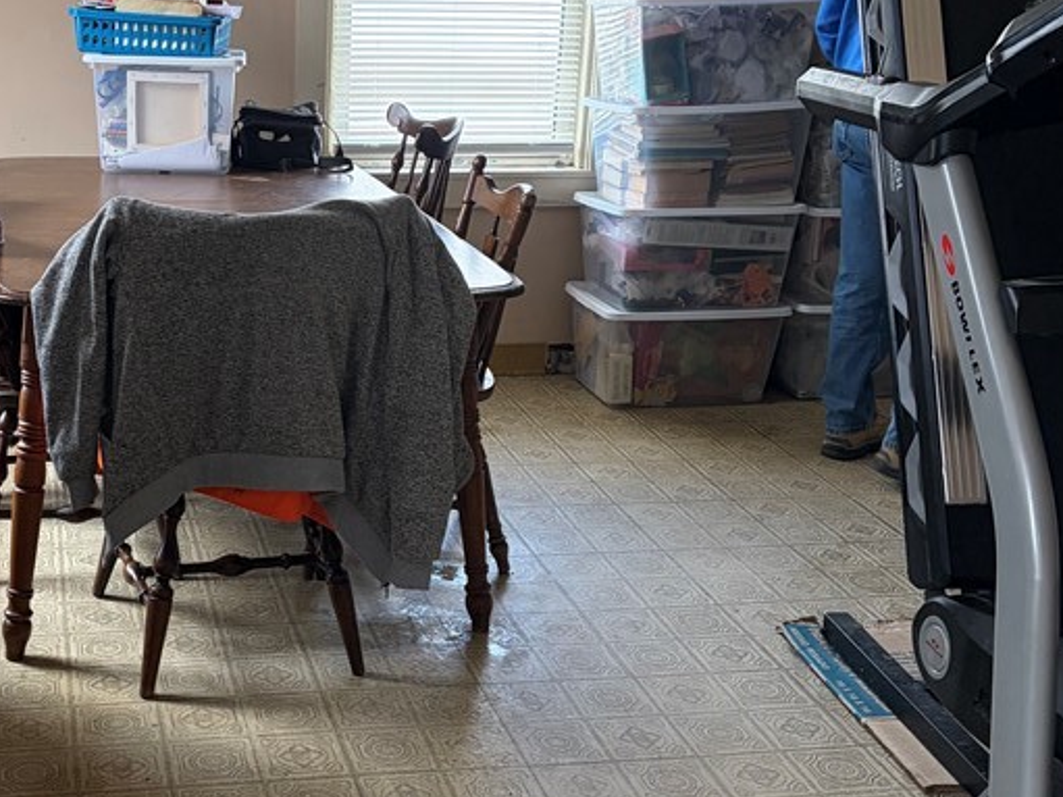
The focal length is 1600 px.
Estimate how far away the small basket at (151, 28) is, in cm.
405.8
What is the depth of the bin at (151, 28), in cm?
405.8
